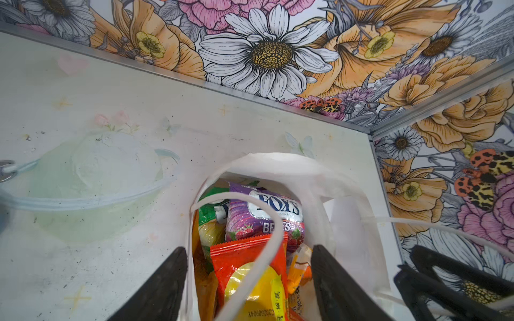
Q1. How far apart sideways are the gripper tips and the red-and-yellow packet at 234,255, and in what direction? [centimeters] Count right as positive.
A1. -1.5

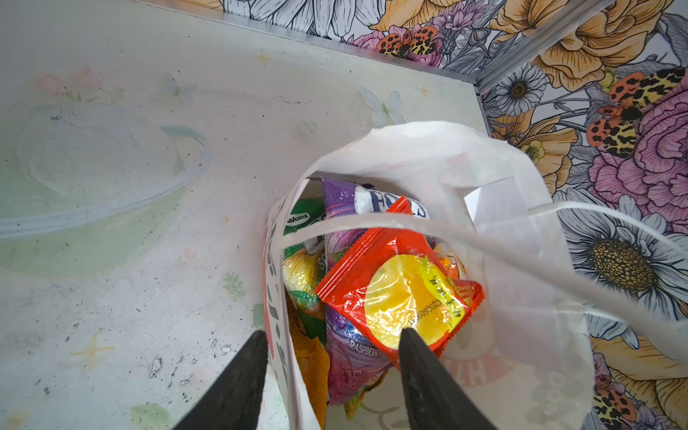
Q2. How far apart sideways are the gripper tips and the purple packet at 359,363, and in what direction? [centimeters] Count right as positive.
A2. 1.8

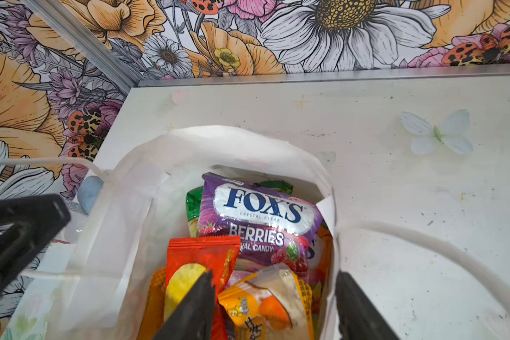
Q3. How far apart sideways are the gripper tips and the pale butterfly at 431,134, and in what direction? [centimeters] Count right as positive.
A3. 27.4

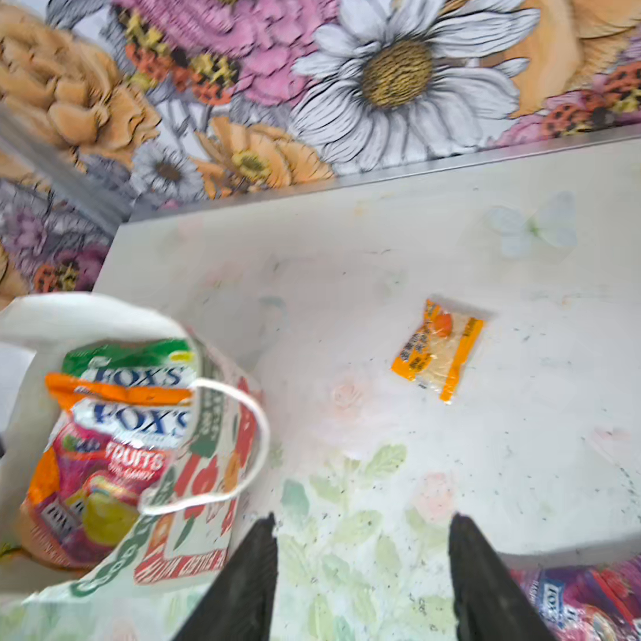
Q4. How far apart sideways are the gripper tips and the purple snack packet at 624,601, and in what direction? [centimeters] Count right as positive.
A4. 20.5

